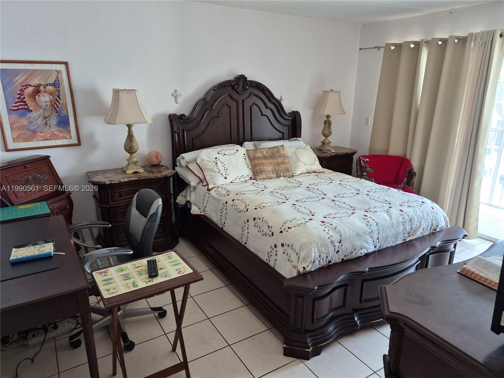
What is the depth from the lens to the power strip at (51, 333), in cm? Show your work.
Edge pixels: (26, 340), (76, 322)
True size parallel to the image plane ≈ 35.4 cm
Size in the image = √((76 − 26)² + (340 − 322)²) = 53 px
Focal length ≈ 340 px
Depth = focal length × true size / size in the image = 340 × 35.4 / 53 = 227.1 cm
